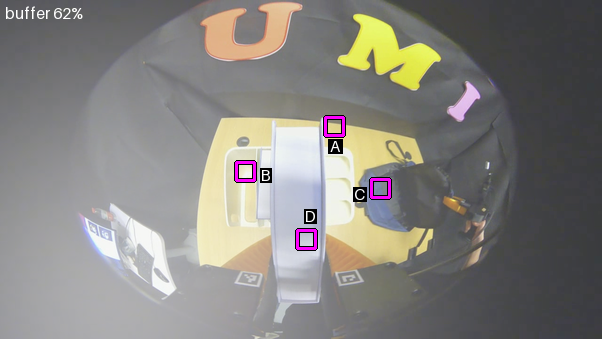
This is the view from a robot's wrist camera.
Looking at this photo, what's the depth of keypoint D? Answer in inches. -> Roughly 3.9 in.
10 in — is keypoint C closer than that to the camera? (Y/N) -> N
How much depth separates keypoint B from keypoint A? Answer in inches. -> by 6.1 in
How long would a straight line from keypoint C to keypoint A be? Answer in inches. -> 13.6 in
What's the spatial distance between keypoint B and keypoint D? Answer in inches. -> Just about 15.8 in.
